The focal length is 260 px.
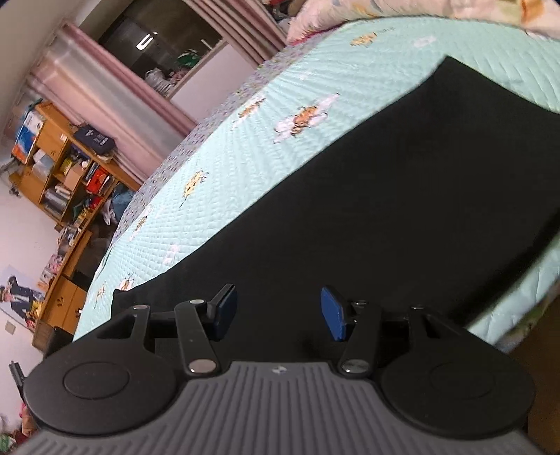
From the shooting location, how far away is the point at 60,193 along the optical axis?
194.1 cm

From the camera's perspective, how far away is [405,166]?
7.52 inches

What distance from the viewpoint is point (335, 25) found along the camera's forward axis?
2.699 ft

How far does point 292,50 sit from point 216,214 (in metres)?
1.135

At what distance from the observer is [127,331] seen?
0.233ft

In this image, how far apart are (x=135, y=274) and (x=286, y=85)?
634mm

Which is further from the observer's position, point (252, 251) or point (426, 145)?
point (252, 251)

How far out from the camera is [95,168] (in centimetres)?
197.1

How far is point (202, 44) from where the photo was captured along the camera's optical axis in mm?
2181

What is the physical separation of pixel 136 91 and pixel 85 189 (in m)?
1.107

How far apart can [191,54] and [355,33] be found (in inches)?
94.44

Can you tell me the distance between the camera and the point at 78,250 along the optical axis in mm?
1652

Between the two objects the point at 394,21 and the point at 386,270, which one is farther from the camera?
the point at 394,21

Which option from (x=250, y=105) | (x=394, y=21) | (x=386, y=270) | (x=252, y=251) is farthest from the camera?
(x=250, y=105)

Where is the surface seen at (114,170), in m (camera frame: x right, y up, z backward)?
(-1.594, 0.539, -2.097)

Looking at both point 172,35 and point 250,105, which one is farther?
point 172,35

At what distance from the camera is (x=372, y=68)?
14.27 inches

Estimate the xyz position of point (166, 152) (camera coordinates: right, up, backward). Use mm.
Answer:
(-1115, 735, -2308)

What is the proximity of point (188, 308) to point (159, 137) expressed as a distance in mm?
2598

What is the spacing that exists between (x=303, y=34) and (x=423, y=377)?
59.40 inches

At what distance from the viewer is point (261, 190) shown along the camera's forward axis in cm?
35.2

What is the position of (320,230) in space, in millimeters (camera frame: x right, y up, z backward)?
(34, -3, -217)

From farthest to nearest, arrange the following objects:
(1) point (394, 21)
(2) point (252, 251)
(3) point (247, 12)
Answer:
1. (3) point (247, 12)
2. (1) point (394, 21)
3. (2) point (252, 251)
